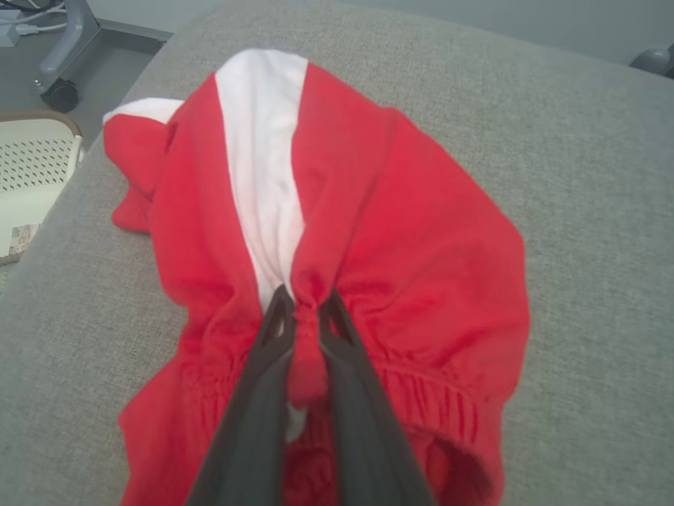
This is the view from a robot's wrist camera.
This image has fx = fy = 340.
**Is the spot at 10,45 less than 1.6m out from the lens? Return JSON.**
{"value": true}

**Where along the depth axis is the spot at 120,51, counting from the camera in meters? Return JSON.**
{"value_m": 0.694}

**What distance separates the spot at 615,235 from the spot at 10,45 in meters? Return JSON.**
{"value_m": 1.174}

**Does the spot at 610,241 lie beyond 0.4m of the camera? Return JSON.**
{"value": false}

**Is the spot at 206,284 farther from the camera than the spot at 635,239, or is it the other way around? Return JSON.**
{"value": "spot at 635,239"}

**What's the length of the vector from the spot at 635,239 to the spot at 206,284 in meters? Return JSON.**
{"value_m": 0.216}

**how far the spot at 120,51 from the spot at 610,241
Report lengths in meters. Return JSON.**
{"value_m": 0.883}

